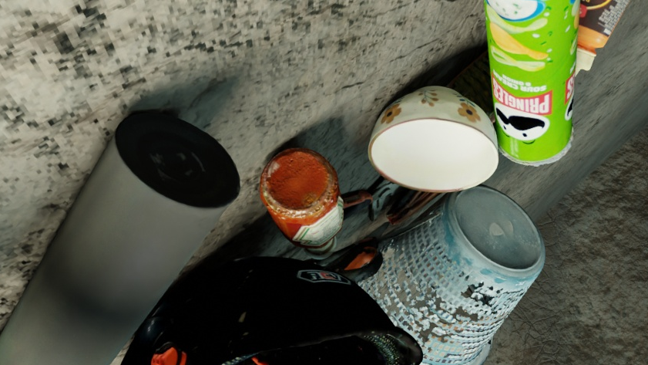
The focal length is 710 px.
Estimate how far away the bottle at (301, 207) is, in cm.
60.6
